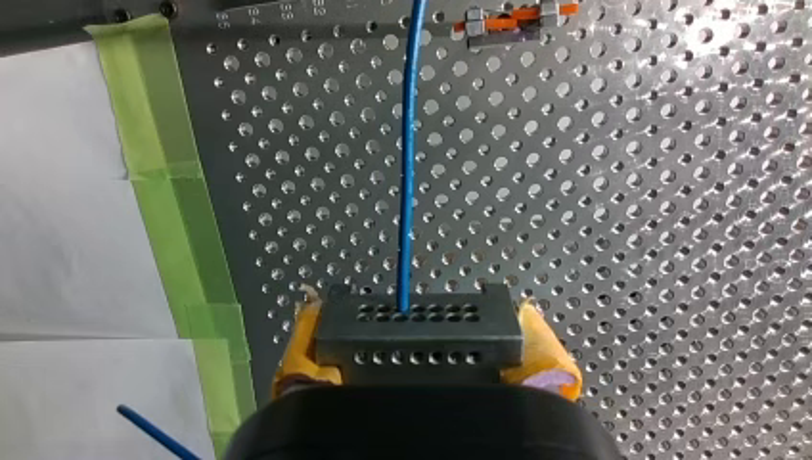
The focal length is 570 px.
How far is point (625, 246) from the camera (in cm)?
37.6
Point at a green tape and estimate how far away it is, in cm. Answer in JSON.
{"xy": [133, 43], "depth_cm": 35.9}
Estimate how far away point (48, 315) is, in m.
0.432
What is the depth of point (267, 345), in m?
0.422
